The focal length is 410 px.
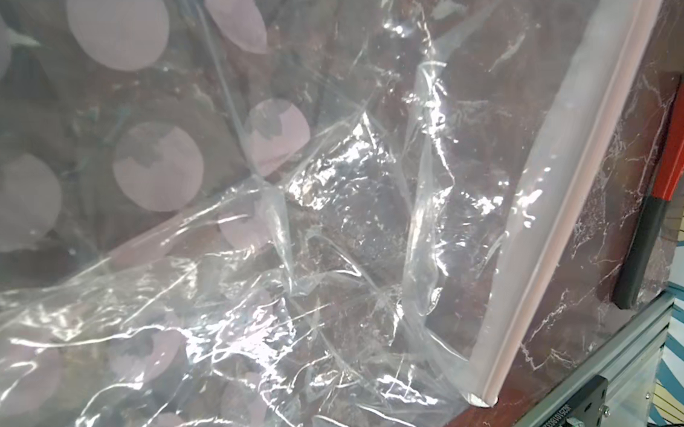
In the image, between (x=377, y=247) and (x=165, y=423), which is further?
(x=377, y=247)

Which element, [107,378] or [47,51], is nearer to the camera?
[47,51]

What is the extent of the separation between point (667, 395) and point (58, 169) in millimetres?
804

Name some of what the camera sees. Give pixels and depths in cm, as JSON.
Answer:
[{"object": "red-headed wrench", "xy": [671, 181], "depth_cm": 43.2}]

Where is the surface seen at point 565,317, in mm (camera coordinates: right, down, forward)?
(199, 89, 382)

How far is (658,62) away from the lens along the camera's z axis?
38.4 cm

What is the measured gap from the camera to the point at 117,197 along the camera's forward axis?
0.422 ft

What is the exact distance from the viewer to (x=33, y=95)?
11.0 centimetres

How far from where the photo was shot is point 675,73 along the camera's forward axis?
0.415m

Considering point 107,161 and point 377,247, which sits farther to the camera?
point 377,247

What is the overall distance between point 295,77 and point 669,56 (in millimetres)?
401

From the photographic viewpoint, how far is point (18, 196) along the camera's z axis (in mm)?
112

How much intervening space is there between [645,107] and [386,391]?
0.342 metres

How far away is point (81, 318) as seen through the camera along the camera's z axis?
12.8 centimetres

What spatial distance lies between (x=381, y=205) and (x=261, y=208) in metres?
0.068

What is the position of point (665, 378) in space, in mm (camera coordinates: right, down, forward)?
(468, 227, 626)

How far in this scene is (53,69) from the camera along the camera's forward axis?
0.112 metres

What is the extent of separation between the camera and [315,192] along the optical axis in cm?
18.0
